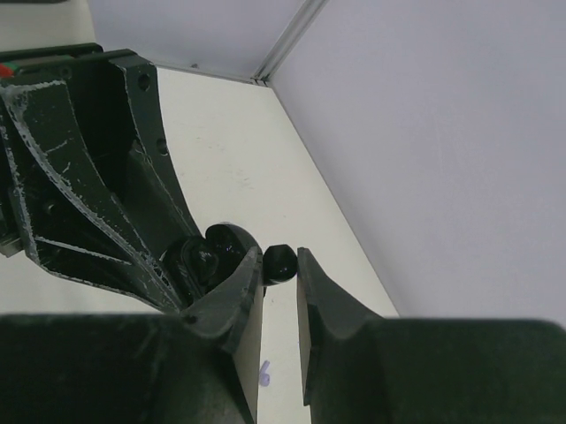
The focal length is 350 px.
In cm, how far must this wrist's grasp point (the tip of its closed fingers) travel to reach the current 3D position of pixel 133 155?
9.1

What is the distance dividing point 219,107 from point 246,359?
2.265ft

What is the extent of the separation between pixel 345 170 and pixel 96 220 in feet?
2.213

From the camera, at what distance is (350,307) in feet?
0.274

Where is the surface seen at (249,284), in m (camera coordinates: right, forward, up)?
(-0.010, 0.101, -0.021)

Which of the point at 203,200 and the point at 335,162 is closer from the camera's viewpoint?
the point at 203,200

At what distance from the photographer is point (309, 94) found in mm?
820

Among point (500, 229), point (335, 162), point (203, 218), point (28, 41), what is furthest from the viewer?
point (335, 162)

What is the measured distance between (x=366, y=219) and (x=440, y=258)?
172 mm

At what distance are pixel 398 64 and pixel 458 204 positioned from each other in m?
0.293

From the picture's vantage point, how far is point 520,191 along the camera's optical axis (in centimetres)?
55.4

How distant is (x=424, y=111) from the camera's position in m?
0.642

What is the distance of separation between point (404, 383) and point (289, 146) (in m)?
0.771

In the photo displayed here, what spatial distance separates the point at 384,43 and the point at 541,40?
0.864ft

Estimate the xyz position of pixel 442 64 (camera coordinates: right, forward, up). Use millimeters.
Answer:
(283, 610, 268)

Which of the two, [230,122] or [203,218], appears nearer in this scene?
[203,218]

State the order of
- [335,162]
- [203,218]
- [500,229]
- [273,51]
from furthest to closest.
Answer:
[273,51]
[335,162]
[500,229]
[203,218]

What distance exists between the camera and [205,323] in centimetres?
7.1

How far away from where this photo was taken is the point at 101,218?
0.492 ft

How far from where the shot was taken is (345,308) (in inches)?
3.25

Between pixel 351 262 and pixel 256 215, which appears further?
pixel 351 262

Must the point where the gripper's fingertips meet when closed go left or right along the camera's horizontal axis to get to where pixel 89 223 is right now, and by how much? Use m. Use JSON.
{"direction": "left", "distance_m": 0.095}

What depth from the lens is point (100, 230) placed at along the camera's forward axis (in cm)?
16.7

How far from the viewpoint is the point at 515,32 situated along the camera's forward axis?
53.1cm

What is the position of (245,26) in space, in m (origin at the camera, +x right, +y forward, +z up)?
(-0.087, 0.763, 0.419)

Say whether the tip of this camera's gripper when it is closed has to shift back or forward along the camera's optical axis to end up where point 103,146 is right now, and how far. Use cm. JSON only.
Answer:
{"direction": "forward", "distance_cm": 2.6}

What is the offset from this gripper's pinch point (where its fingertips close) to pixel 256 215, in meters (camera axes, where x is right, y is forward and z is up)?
(-0.048, 0.458, 0.016)
